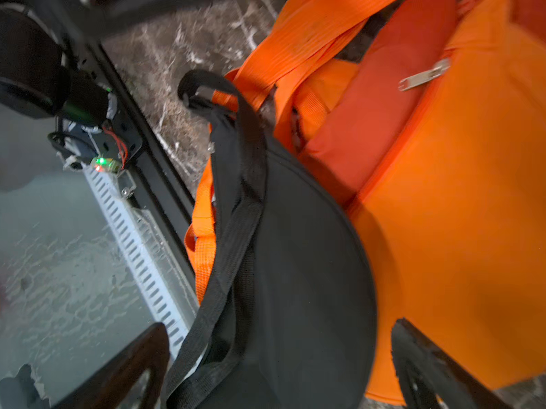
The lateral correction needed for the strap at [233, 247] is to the left.
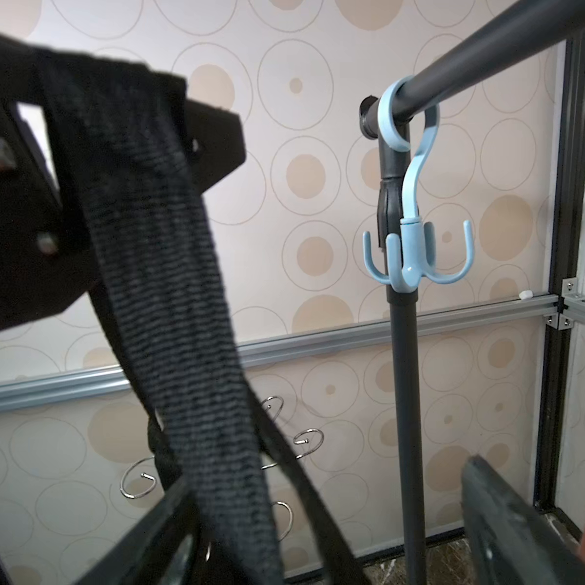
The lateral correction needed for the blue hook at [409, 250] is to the right.
